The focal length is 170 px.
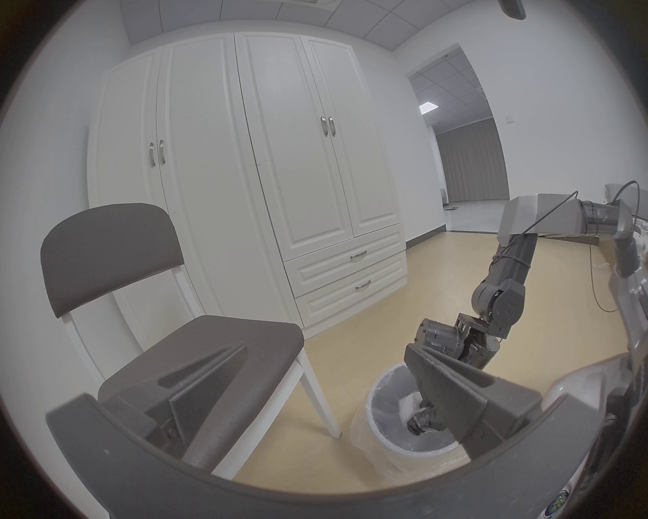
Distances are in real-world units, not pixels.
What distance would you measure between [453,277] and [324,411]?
3.956 ft

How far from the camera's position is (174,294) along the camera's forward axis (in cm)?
58.2

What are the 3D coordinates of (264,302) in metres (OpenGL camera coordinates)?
(-0.273, -0.194, -0.762)

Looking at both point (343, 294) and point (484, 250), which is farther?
point (484, 250)

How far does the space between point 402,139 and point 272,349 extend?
7.772 feet

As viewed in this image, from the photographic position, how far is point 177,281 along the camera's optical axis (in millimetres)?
413

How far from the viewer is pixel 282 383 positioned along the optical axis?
0.240m

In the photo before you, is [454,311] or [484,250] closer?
[454,311]

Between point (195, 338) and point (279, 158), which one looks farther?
point (279, 158)

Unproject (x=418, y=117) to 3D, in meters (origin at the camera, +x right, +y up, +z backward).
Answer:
(1.319, 1.981, -1.819)

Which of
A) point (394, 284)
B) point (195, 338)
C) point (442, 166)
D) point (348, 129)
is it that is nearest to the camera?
point (195, 338)

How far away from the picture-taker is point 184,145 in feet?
1.674

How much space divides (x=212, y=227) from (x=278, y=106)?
0.638 meters

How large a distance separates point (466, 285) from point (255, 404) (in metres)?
1.269

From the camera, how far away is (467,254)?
134.3 centimetres

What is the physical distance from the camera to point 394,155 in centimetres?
167.2

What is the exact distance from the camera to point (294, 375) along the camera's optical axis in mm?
269

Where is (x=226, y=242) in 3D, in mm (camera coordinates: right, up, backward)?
(-397, 73, -657)

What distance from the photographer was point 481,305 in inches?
7.81

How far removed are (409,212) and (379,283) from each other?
1.267 m

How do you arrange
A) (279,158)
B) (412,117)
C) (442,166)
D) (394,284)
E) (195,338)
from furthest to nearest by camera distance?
(442,166)
(412,117)
(394,284)
(279,158)
(195,338)

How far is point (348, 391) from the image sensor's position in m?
0.545

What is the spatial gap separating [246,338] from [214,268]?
0.491m
